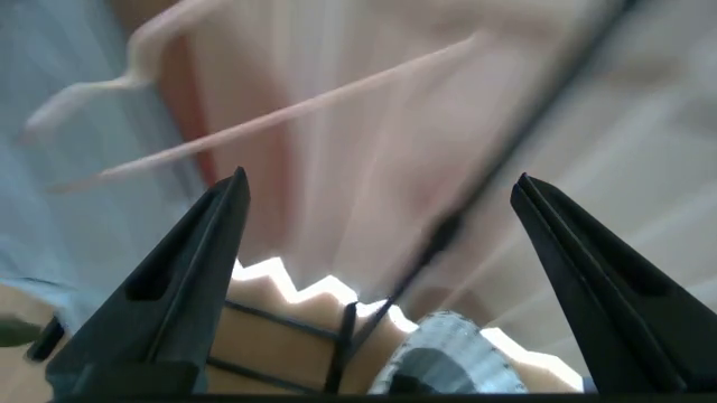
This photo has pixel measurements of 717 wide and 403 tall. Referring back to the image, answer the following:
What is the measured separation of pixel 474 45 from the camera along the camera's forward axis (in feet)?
1.580

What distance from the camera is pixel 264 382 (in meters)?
0.959

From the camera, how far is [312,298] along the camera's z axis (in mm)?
1087

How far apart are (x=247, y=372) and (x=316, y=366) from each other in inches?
7.30

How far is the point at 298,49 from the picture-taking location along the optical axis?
1.702 ft

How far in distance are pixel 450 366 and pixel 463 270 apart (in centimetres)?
22.1

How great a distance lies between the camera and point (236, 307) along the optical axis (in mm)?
1027

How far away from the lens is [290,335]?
3.362ft

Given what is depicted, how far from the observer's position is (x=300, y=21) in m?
0.484

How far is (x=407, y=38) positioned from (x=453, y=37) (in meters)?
0.060

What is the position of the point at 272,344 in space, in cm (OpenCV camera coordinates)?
(-23.1, 39.5, 100.5)

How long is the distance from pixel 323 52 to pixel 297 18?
5.6cm

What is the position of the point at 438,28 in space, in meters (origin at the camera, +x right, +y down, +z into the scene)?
(0.107, -0.226, 0.471)

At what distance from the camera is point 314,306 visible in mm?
1077

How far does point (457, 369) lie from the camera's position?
0.818 m

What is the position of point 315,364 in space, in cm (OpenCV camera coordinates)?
(-11.3, 45.2, 100.6)

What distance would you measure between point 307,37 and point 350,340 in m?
0.839
